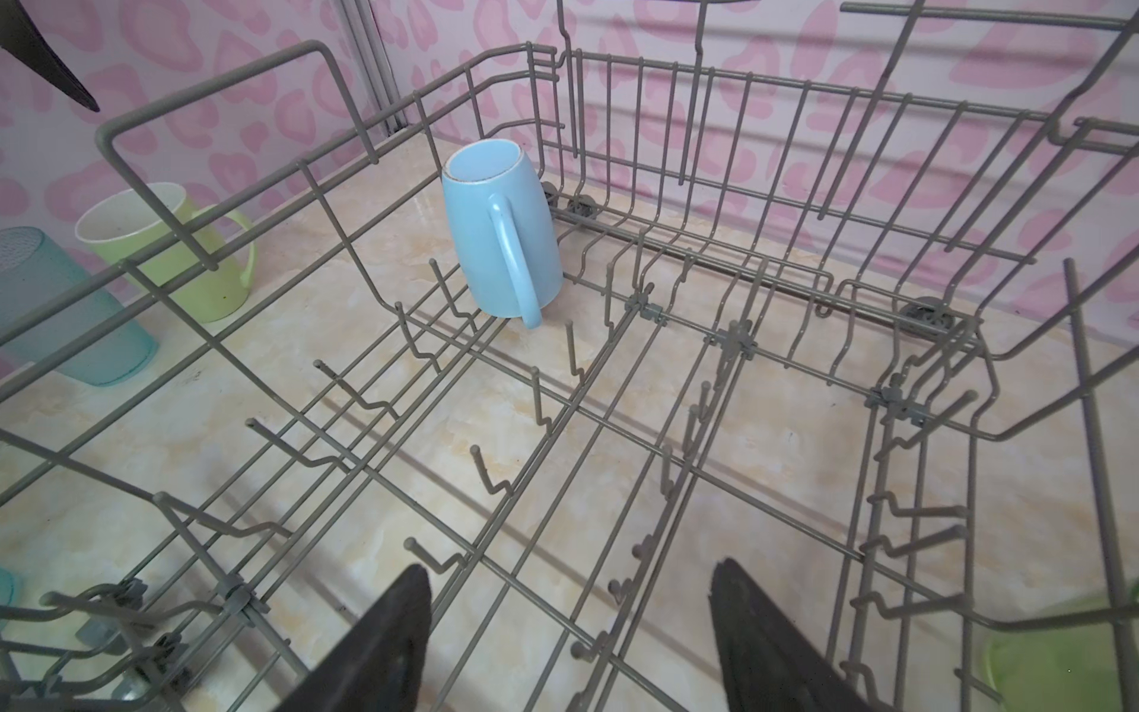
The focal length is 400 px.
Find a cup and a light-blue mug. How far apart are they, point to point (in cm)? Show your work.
Cup: pixel (113, 364), depth ≈ 35.8 cm
Light-blue mug: pixel (500, 221), depth ≈ 26.3 cm
Gap across the image ≈ 37.6 cm
Depth gap = 35.8 − 26.3 = 9.5 cm
Total distance = √(gap across the image² + depth gap²) = √(37.6² + 9.5²) = 38.8 cm
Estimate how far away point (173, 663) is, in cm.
22.0
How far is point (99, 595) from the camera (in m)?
0.232
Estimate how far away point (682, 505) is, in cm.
26.8
